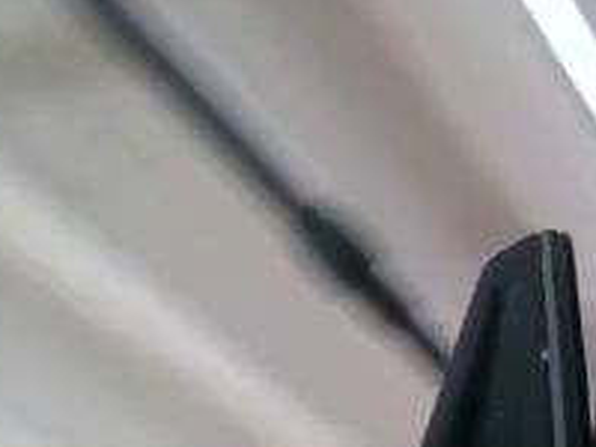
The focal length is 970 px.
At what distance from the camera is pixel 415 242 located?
808mm

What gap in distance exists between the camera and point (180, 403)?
95.6cm

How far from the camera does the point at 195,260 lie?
80.0 cm

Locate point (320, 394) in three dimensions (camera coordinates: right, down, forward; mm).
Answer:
(23, 161, 926)

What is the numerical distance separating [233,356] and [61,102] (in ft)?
0.906

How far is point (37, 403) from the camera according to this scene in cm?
91.5

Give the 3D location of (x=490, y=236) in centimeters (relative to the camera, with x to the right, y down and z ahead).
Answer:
(16.6, 1.0, 83.3)

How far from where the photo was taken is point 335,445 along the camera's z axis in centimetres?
98.1

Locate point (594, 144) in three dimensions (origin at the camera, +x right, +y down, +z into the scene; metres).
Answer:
(0.235, -0.065, 0.753)

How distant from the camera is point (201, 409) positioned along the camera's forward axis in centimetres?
96.5

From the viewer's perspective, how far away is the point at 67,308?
844 millimetres

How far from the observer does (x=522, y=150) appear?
2.523 ft

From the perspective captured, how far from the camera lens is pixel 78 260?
0.789 m
